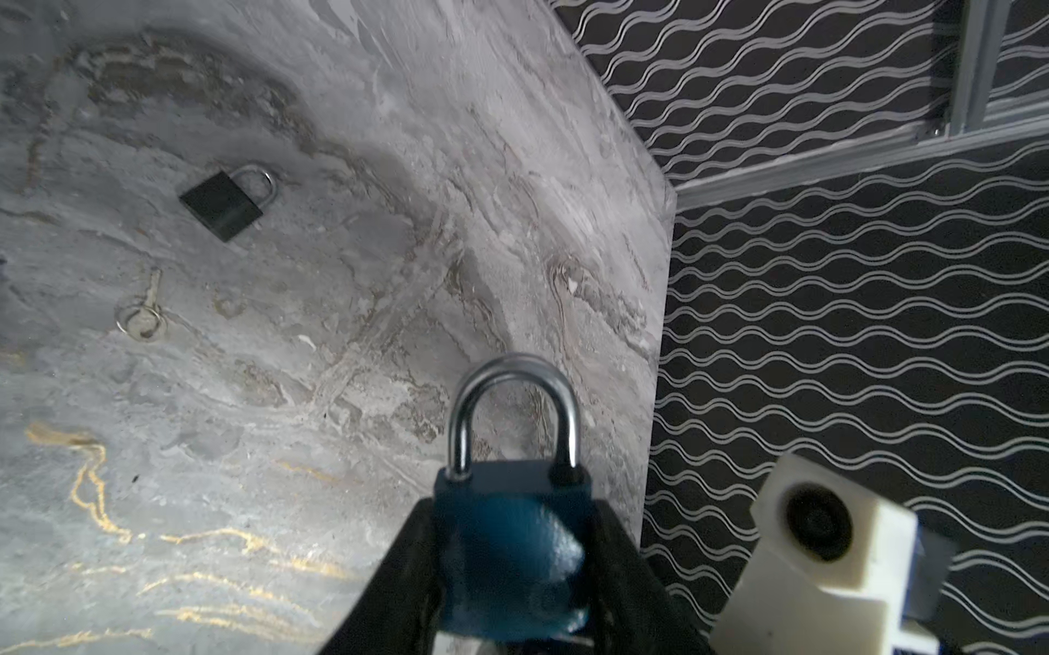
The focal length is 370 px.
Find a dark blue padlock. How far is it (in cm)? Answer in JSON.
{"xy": [511, 510], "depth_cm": 8.1}
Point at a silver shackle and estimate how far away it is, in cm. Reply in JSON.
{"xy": [515, 364], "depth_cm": 8.5}
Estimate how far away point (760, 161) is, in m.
0.690
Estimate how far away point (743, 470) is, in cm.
58.0
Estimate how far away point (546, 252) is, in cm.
46.2
